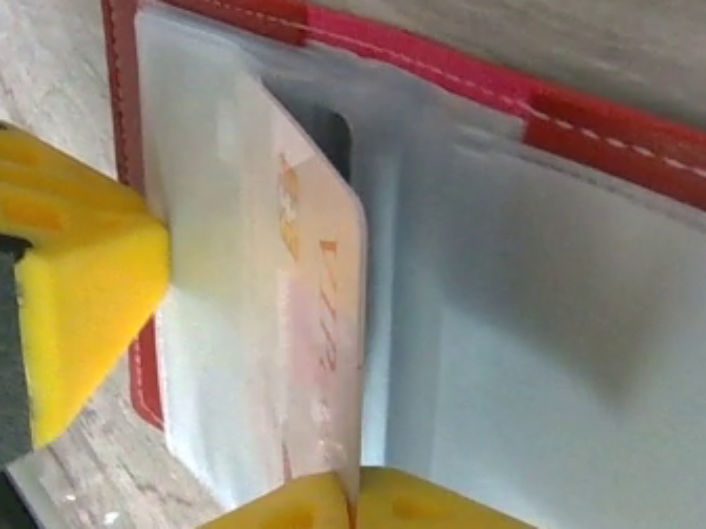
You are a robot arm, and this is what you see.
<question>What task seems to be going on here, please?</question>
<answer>Moving a card in or out of a clear sleeve</answer>
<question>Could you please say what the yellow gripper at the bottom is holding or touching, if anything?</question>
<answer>It appears to be gripping the lower end of a pale card.</answer>
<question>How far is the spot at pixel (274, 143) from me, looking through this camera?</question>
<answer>11.3 cm</answer>
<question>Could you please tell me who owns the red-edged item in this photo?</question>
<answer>I can't tell who owns it from the photo.</answer>
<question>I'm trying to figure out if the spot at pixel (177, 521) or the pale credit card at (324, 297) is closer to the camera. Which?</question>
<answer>The pale credit card at (324, 297)</answer>
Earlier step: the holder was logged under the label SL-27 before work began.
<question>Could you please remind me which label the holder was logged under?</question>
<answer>SL-27</answer>
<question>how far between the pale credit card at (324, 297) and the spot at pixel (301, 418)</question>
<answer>2.4 cm</answer>
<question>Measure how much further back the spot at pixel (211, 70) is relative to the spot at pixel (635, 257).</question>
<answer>4.5 cm</answer>
